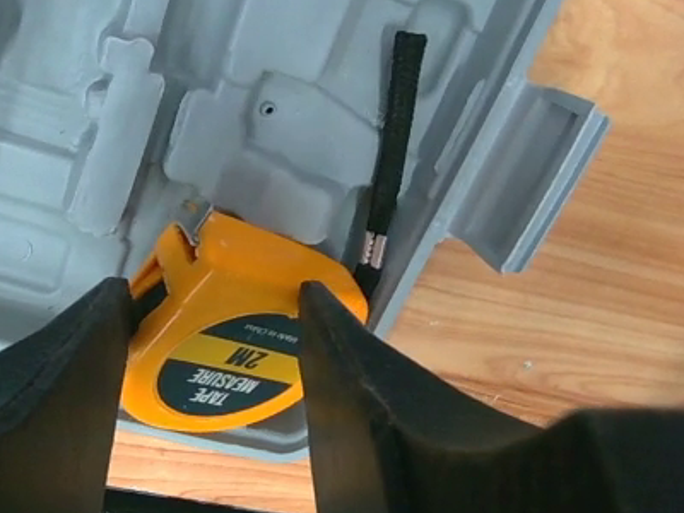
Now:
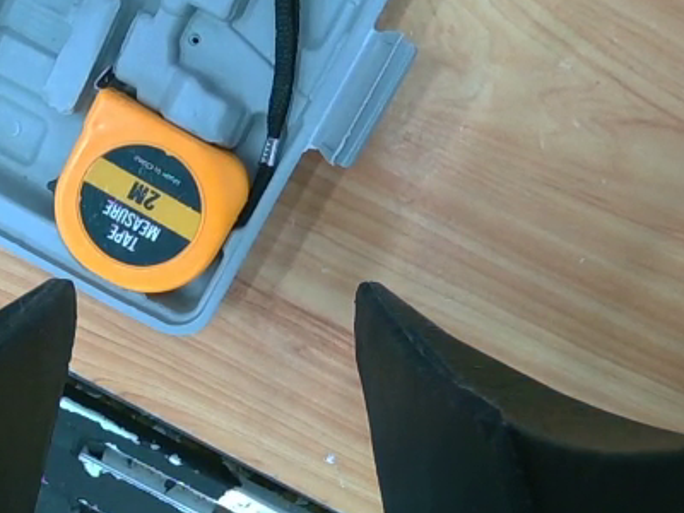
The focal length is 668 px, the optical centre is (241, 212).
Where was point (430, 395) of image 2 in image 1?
on the gripper
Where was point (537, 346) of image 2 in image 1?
[668, 343]
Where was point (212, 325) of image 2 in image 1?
hidden
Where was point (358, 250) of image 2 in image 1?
[466, 293]
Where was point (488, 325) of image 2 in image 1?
[616, 336]
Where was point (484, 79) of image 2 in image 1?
[610, 71]
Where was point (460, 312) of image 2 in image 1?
[587, 330]
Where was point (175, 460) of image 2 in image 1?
out of view
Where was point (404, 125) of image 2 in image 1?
hidden
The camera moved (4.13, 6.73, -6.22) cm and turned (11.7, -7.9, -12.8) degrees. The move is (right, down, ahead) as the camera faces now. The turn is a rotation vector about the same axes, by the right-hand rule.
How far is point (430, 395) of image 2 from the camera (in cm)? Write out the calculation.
In image 1: it moves with the camera, so can't triangulate
Depth ≈ 9.4 cm
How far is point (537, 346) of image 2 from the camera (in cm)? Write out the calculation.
In image 1: (668, 343)
Lens distortion: small
Corrected for the turn = (668, 343) rotated by (-11.7, 7.9, 12.8) degrees = (790, 641)
Shift in y = 641 - 346 = 295 px
Pixels from centre = 641 - 212 = 429 px
Depth = (focal length · move down - pixels from centre · move ahead) / shift = (668 · 6.73 - 429 · (-6.22)) / 295 = (4495.64 - (-2668.38)) / 295 = 7164.02 / 295 = 24.3 cm
